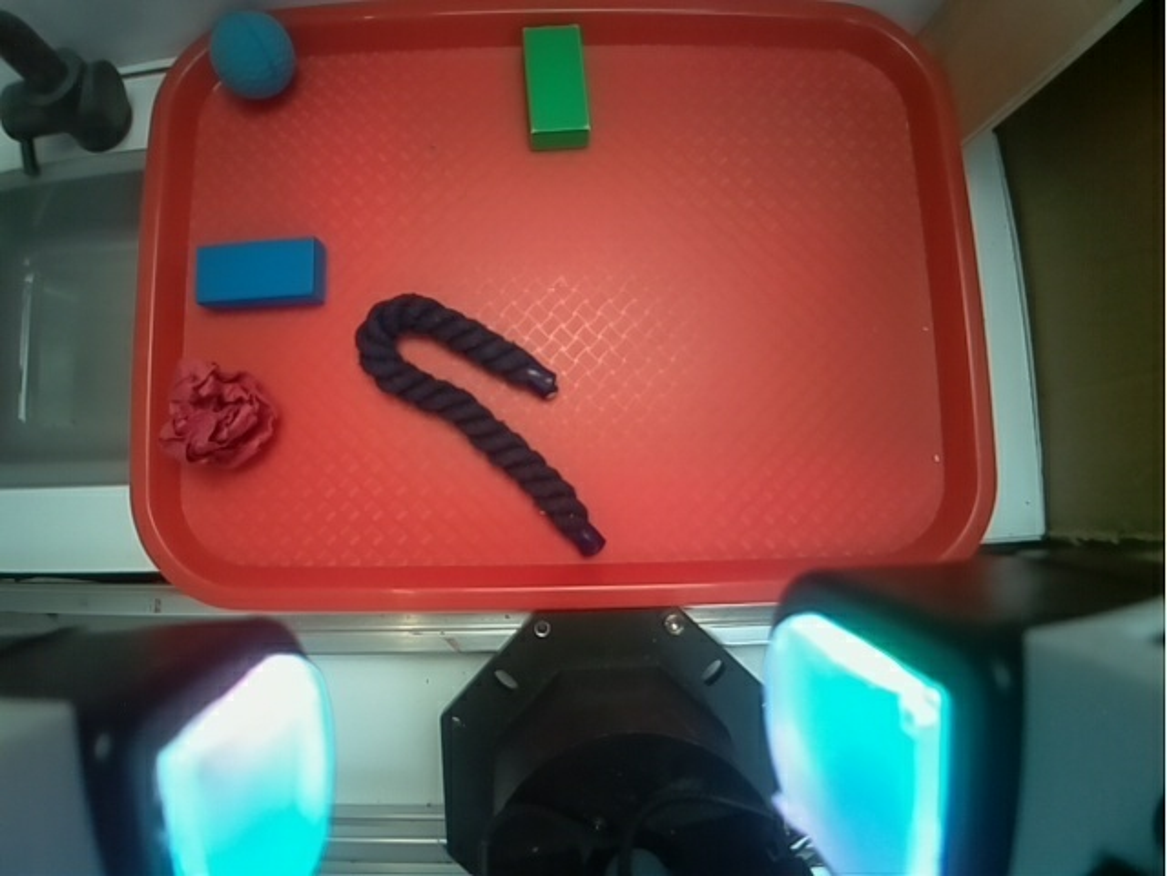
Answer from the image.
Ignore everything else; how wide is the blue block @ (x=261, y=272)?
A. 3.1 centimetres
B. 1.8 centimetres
A.
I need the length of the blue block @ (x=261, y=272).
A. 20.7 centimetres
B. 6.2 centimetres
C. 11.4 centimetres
B.
